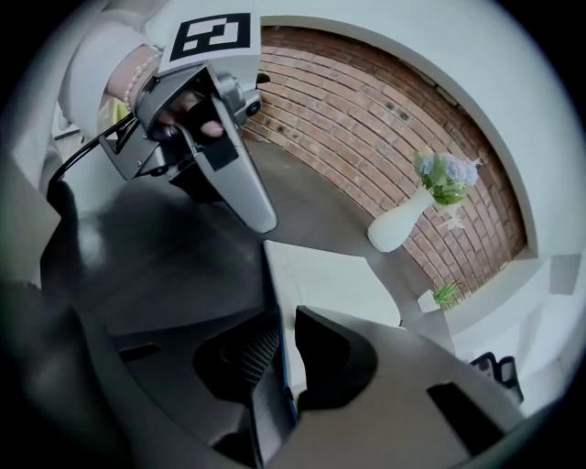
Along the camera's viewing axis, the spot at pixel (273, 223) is 4 inches out.
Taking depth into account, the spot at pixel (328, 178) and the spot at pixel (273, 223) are 25 inches apart.
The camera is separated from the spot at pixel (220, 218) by 6 inches.
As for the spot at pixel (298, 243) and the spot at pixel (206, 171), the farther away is the spot at pixel (298, 243).
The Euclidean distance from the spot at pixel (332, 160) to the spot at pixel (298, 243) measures 22 inches.
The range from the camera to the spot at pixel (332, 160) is 23 inches.
